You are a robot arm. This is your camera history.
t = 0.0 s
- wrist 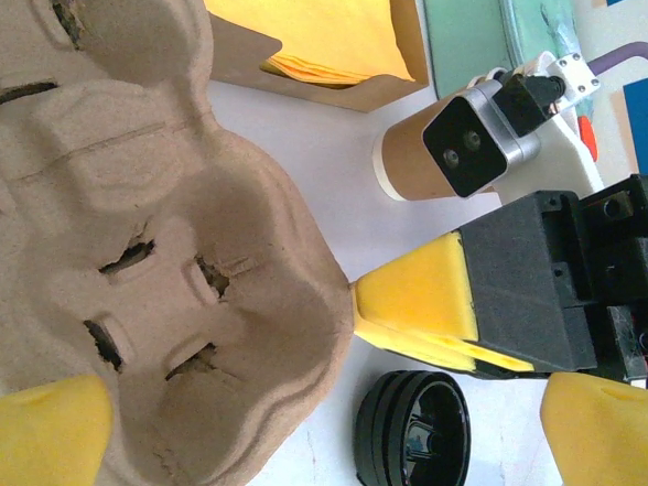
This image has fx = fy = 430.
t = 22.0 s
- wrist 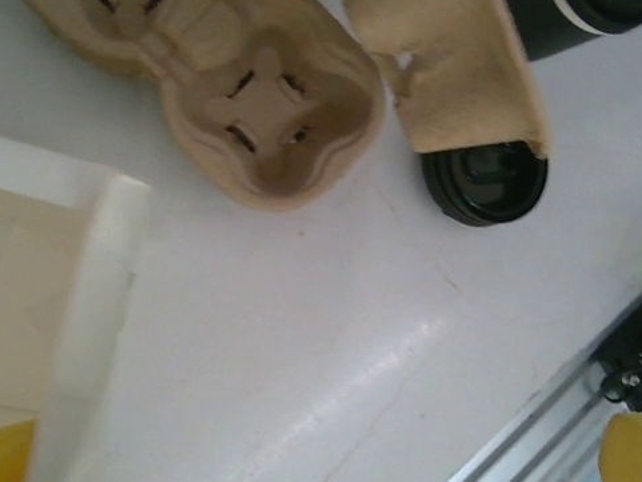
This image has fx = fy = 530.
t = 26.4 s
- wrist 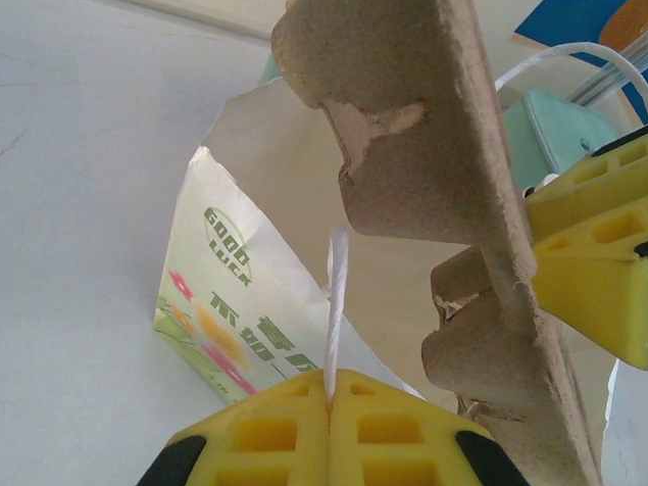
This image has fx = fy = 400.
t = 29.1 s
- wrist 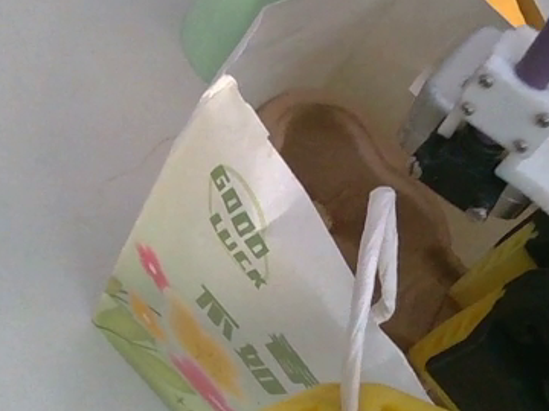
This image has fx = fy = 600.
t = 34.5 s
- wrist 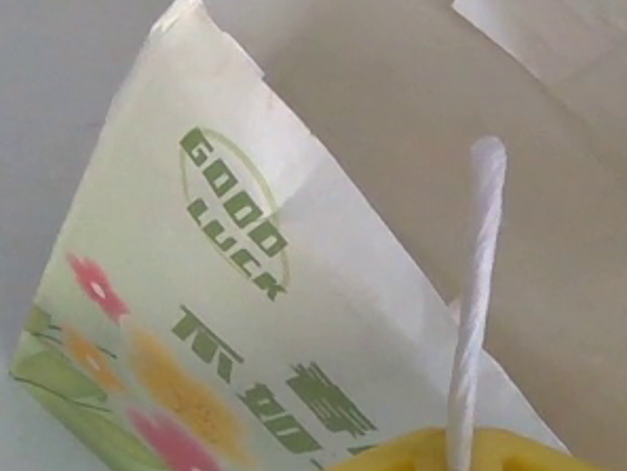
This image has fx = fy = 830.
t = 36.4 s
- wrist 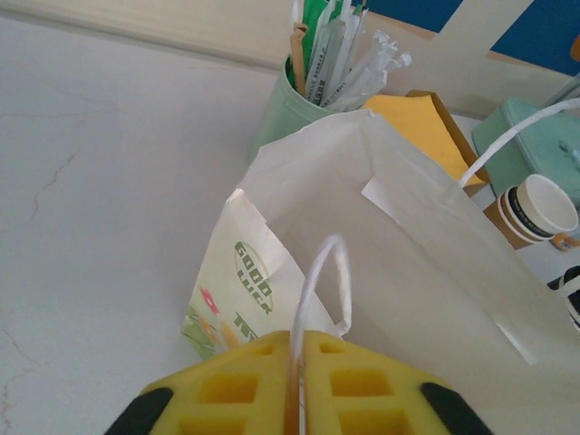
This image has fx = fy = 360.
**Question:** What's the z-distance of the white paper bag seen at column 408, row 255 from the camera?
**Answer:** 9.8 inches from the camera.

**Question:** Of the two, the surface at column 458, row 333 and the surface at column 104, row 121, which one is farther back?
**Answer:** The surface at column 104, row 121 is deeper.

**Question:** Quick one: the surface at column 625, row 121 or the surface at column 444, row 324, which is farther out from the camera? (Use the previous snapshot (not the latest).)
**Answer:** The surface at column 625, row 121.

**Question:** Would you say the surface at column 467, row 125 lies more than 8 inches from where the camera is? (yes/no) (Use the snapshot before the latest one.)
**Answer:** Yes.

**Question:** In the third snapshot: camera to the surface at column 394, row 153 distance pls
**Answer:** 3.5 inches from the camera.

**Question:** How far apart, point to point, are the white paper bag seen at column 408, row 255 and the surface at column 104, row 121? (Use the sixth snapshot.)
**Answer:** Best guess: 16.1 inches.

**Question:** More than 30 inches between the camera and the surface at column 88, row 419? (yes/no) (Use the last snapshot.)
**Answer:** No.

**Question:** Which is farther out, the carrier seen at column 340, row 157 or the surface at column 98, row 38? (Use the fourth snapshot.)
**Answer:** The surface at column 98, row 38 sits farther back.

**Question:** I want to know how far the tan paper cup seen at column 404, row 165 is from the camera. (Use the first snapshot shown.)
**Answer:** It's roughly 13.1 inches from the lens.

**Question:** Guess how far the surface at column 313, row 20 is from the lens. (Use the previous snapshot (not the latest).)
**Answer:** I'd say 10.4 inches.

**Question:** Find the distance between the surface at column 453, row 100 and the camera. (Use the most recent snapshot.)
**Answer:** Approximately 30.9 inches.

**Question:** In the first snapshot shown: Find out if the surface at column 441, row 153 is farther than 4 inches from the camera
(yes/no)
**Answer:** Yes.

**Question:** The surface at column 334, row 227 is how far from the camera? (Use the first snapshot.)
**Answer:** The depth is 12.2 inches.

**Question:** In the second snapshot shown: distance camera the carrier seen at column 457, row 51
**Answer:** Its depth is about 6.6 inches.

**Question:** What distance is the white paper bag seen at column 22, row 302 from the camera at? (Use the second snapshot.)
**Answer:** Close to 11.8 inches.

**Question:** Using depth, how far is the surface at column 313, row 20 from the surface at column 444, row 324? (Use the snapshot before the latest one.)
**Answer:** That's roughly 5.8 inches.

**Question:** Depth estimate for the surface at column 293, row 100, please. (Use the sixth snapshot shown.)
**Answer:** The camera is 14.7 inches from the surface at column 293, row 100.

